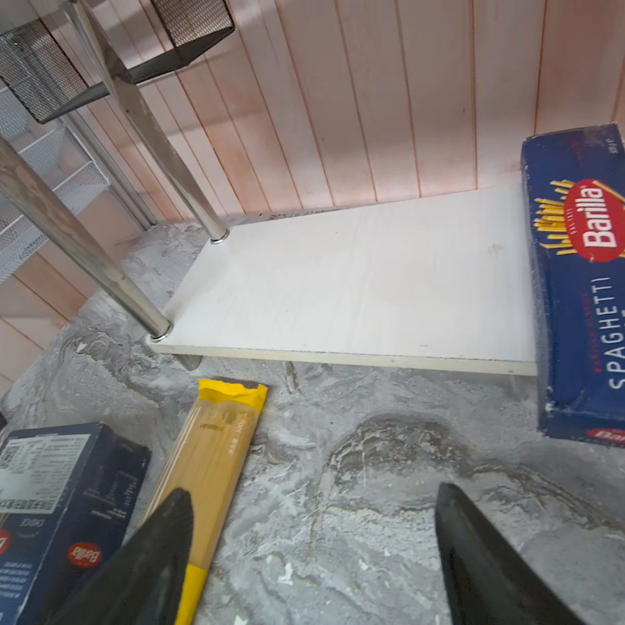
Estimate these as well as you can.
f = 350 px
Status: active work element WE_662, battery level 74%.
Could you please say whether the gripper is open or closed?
It is open.
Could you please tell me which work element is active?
The active work element is WE_662.
Distance from the jaw tips to the narrow Spaghetti box seen at column 612, row 302 along the approach axis? (Unit: mm)
113 mm
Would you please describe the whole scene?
A gripper's dark fingers reach over a grey, marbled surface holding packaged food, including dark blue Barilla boxes and a yellow packet. A low white shelf with metal posts stands in the middle, with dark mesh baskets at the upper left. Pale pinkish wooden panelling covers the wall behind.
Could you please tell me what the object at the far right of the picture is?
A blue Barilla spaghetti box
In this picture, the narrow Spaghetti box seen at column 612, row 302 is left of the gripper or right?
right
